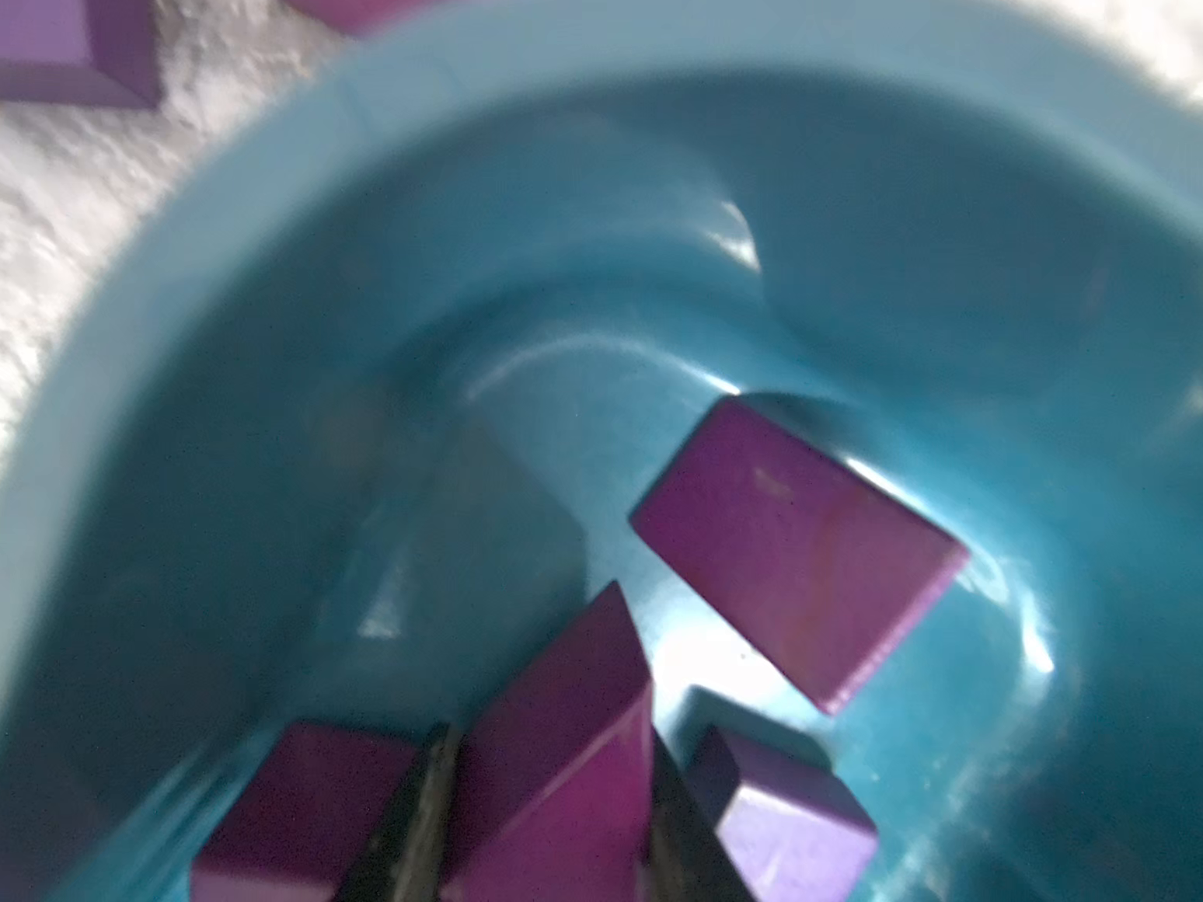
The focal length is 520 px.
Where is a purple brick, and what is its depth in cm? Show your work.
Location: (814, 560)
Edges: (725, 619), (852, 473)
Size in pixels = sqrt((852 - 725)**2 + (619 - 473)**2) = 194 px
Actual size ~ 2.7 cm
Depth = focal length * actual size / size in pixels = 520 * 2.7 / 194 = 7.2 cm
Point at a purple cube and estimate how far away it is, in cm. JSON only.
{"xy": [549, 826], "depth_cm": 6.8}
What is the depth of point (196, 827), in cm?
8.8
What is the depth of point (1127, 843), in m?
0.085
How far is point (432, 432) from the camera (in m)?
0.090
